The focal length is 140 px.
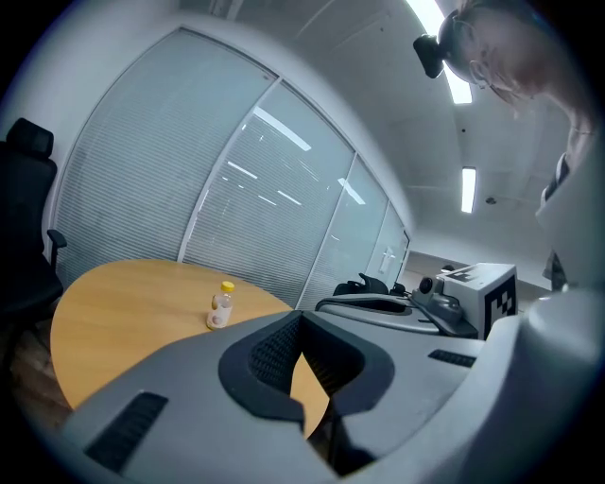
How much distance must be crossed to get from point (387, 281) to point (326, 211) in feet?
8.036

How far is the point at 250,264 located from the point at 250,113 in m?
1.128

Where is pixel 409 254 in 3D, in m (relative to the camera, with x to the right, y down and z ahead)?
(3.090, 0.358, 3.547)

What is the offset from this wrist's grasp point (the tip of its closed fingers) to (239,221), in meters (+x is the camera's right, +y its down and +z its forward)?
(-0.450, -0.199, 0.842)

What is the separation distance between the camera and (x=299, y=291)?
1.402 meters

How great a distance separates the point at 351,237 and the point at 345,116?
1.438 m

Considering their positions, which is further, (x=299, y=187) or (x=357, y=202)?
(x=357, y=202)

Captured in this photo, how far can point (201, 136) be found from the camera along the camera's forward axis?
2.199 feet

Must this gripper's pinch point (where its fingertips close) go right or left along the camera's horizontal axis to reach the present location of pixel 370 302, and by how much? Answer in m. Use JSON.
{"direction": "right", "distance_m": 0.067}

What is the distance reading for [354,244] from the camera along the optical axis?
5.787 ft

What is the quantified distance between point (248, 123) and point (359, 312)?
1.222m

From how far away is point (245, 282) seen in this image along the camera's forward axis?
96.5cm

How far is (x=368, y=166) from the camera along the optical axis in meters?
1.606

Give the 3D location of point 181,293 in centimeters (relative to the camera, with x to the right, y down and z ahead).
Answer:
(-51.4, 21.9, 48.5)

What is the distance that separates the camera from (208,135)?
69.2 centimetres

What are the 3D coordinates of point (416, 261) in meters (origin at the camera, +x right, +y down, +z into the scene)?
(3.227, 0.540, 3.407)

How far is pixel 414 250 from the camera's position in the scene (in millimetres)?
3237

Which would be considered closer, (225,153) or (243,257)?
(225,153)

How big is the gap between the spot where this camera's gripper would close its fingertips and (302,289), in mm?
1380

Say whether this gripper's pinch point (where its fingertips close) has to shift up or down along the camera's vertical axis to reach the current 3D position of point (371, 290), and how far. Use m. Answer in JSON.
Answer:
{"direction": "down", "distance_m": 0.201}

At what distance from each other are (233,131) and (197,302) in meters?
1.042

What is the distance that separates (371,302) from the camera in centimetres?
14.2

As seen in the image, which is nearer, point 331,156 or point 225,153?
point 225,153

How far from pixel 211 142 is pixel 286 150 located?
0.562 meters

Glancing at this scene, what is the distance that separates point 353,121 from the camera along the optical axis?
1352 mm

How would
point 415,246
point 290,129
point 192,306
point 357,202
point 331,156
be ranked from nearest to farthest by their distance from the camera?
point 192,306 < point 290,129 < point 331,156 < point 357,202 < point 415,246

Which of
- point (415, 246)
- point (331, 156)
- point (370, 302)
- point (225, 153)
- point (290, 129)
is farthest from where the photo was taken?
point (415, 246)
